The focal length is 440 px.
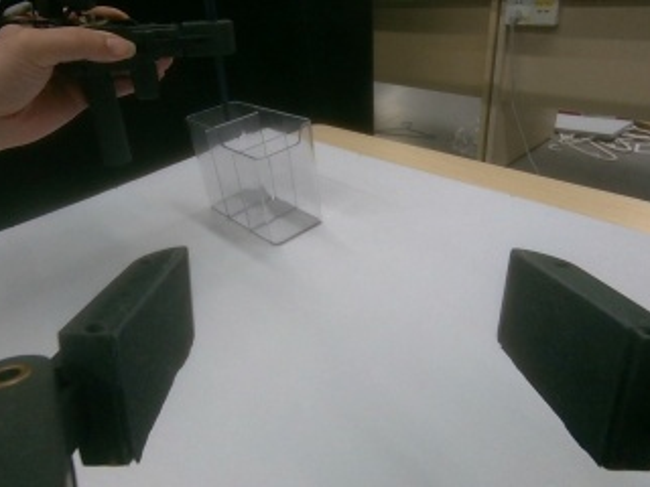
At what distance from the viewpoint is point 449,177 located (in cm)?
52.6

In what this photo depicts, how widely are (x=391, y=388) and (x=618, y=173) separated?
2061mm

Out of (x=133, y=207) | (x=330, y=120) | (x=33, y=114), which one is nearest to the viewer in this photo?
(x=33, y=114)

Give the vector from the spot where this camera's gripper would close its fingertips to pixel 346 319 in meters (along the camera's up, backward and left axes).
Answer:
(-0.048, -0.206, -0.011)

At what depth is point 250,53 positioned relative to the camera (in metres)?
1.083

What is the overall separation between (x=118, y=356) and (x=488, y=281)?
0.316 m

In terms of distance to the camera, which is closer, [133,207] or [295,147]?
[295,147]

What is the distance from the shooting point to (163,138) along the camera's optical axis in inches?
37.58

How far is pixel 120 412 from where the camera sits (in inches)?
2.58

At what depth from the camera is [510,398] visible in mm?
255

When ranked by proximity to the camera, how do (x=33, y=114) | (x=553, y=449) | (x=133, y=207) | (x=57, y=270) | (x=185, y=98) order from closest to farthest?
1. (x=553, y=449)
2. (x=33, y=114)
3. (x=57, y=270)
4. (x=133, y=207)
5. (x=185, y=98)

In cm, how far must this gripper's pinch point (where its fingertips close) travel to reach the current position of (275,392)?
18.4

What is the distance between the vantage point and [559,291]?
8.4 centimetres

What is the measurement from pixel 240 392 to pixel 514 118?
1.954 meters

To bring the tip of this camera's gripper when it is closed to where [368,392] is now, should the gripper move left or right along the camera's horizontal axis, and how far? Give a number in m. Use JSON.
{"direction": "right", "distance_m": 0.022}

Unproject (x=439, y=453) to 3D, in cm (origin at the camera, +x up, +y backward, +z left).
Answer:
(-11.0, -23.2, -6.0)

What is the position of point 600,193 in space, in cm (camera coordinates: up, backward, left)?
(5.2, -46.6, -28.3)

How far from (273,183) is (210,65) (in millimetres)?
765

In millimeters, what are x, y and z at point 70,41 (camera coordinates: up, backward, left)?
(137, -290, 173)

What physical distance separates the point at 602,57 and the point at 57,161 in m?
1.589

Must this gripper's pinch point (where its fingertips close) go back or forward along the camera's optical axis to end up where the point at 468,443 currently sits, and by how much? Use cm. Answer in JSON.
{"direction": "forward", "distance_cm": 12.3}

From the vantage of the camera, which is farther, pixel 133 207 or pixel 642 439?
pixel 133 207

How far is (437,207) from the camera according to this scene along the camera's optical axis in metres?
0.431

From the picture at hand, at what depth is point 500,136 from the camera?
1896mm

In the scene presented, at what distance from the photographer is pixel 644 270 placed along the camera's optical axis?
0.332 m

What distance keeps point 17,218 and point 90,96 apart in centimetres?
56.5

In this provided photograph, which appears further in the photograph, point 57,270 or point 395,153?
point 395,153
